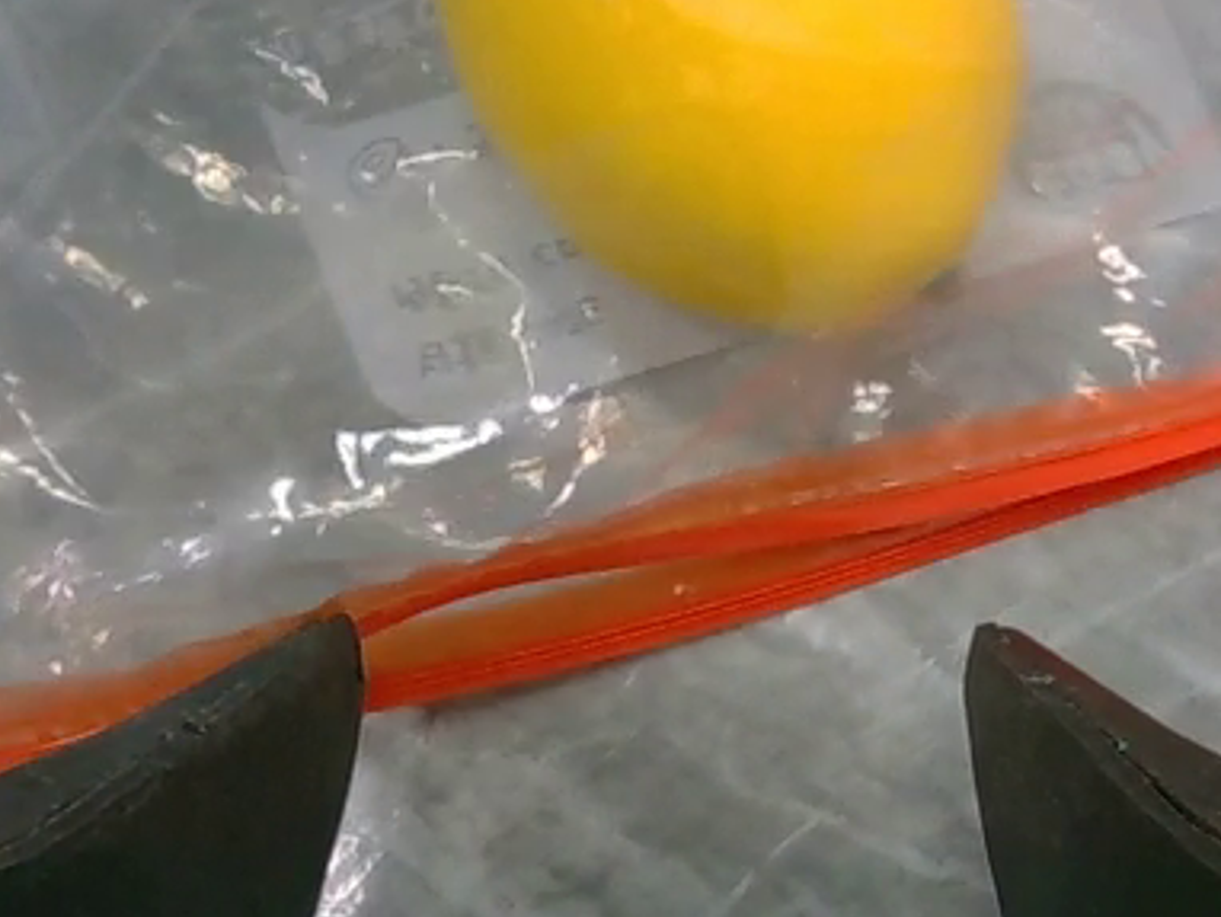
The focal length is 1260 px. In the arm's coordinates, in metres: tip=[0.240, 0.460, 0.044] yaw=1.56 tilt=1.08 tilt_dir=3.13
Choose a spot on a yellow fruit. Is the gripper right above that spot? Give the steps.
Yellow fruit: at (730, 4)
Going straight down, the gripper lands at: (667, 674)
Offset right in the image ≈ 0.008 m
Offset up in the image ≈ 0.065 m
Image right, in the arm's axes = (cos(yaw), sin(yaw)) = (cos(1.56), sin(1.56)) = (0.011, 1.000)
Image up, in the arm's axes = (-sin(yaw), cos(yaw)) = (-1.000, 0.011)
Move = offset right · image right + offset up · image up = 0.008 · (0.011, 1.000) + 0.065 · (-1.000, 0.011) = (-0.065, 0.009) m
Goal = tip + move = (0.240, 0.460) + (-0.065, 0.009) = (0.175, 0.469) m
Length of the move = √((-0.065)² + 0.009²) = 0.066 m
Lined up (within 0.02 m)? 0.066 ≥ 0.02, so no
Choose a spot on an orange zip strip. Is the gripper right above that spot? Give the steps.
Orange zip strip: at (723, 554)
Going straight down, the gripper lands at: (667, 674)
Offset right in the image ≈ 0.008 m
Offset up in the image ≈ 0.016 m
Image right, in the arm's axes = (cos(yaw), sin(yaw)) = (cos(1.56), sin(1.56)) = (0.011, 1.000)
Image up, in the arm's axes = (-sin(yaw), cos(yaw)) = (-1.000, 0.011)
Move = offset right · image right + offset up · image up = 0.008 · (0.011, 1.000) + 0.016 · (-1.000, 0.011) = (-0.016, 0.008) m
Goal = tip + move = (0.240, 0.460) + (-0.016, 0.008) = (0.224, 0.468) m
Length of the move = √((-0.016)² + 0.008²) = 0.018 m
Lined up (within 0.02 m)? 0.018 < 0.02, so yes
